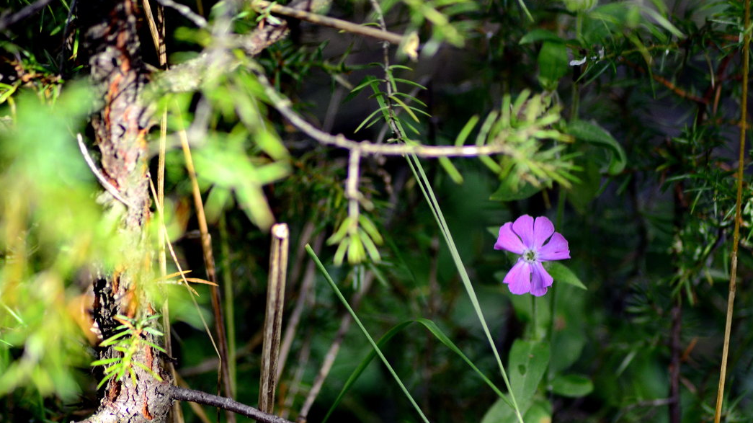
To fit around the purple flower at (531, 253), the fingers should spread three centimetres.
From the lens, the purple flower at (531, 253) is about thirty-three centimetres away.
